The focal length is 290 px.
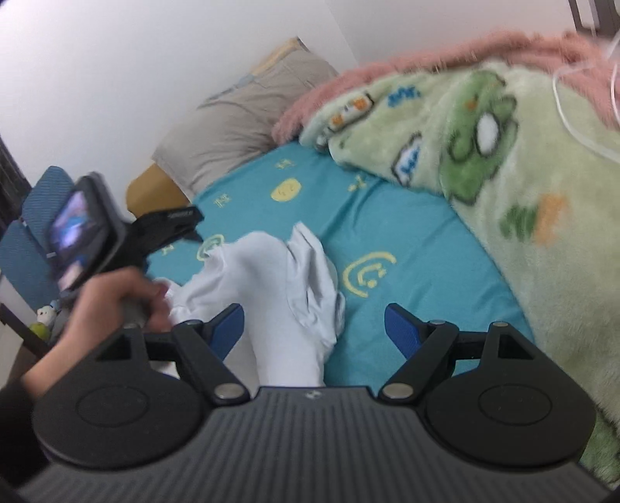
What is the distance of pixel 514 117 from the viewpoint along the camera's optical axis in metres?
0.220

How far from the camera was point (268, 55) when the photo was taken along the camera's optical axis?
3.028 feet

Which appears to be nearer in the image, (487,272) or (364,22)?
(487,272)

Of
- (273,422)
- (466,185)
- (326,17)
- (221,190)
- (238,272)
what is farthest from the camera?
(326,17)

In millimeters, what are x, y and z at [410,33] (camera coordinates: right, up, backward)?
(283, 617, -658)

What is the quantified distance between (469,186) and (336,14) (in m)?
1.045

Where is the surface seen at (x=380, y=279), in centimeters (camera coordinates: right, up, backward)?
(7.9, -4.8, -34.0)

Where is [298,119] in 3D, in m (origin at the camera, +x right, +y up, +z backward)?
(-0.046, 0.328, -0.732)

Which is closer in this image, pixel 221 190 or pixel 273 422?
pixel 273 422

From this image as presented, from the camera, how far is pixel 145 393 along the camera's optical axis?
50 millimetres

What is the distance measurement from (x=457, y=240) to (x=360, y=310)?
14.3 cm

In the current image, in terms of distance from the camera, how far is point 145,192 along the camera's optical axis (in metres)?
0.918

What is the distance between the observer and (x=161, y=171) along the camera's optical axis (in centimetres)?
92.0

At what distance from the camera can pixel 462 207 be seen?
1.012 ft

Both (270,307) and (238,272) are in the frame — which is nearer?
(270,307)

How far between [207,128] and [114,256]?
0.758m

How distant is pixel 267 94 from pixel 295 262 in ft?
2.297

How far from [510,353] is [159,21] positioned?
127.4 cm

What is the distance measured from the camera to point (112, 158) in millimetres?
932

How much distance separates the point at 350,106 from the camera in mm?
519

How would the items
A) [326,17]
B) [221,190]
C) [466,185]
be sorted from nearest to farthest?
[466,185], [221,190], [326,17]

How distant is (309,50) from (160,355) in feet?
3.732

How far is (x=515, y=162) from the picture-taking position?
210 mm
